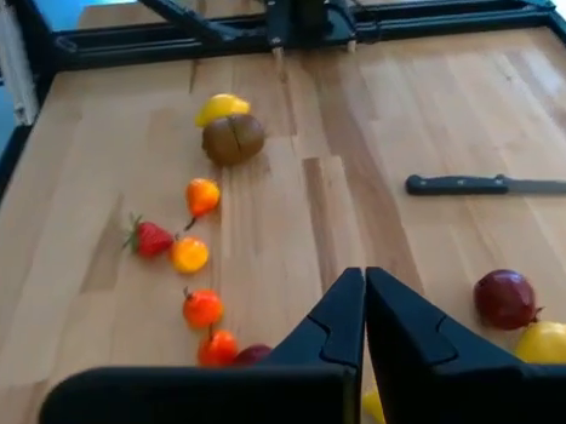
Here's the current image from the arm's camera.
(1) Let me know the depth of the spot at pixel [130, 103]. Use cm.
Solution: That's 52.7cm.
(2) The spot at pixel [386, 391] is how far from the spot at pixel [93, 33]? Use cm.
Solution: About 66.8cm, straight-line.
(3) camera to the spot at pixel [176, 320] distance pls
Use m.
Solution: Roughly 0.345m.
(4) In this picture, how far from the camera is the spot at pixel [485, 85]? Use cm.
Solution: That's 49.1cm.
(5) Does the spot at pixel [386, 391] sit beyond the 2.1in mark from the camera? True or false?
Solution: True.
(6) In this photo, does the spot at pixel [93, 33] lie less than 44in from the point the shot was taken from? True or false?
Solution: True.
